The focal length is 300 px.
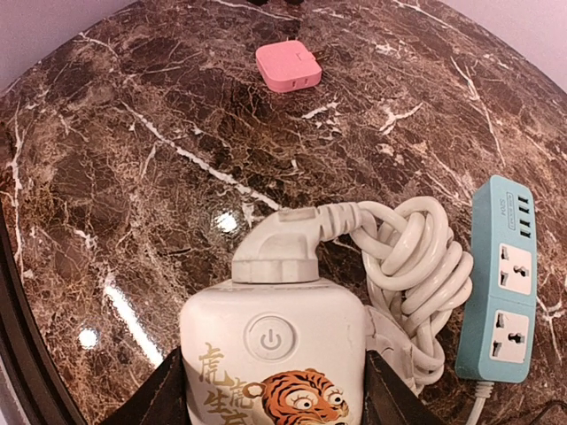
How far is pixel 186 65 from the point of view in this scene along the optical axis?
1.001 feet

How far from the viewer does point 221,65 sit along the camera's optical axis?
0.30 meters

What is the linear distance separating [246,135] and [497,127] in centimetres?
26.8

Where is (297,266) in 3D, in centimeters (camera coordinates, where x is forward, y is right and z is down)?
(10.5, 0.8, 1.9)

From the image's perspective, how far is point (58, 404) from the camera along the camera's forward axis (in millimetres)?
162

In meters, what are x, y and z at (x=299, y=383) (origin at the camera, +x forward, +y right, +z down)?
(0.079, 0.007, 0.050)

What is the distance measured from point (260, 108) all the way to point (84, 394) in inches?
11.23

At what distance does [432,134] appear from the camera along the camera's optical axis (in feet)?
0.84

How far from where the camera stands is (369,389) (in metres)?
0.08

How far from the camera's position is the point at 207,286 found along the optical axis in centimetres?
20.4

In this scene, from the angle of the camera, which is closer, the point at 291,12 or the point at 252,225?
the point at 252,225

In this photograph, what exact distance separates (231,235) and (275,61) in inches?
7.07

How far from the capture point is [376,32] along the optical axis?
1.080ft

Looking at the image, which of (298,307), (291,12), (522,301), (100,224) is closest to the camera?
(298,307)

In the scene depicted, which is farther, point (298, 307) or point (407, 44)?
point (407, 44)

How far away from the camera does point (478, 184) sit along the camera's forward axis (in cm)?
23.3

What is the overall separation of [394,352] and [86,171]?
0.935ft

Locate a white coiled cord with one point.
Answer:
(415, 257)

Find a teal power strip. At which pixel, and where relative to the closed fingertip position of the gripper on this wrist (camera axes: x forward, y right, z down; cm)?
(502,279), offset (7.4, 15.9, -0.6)
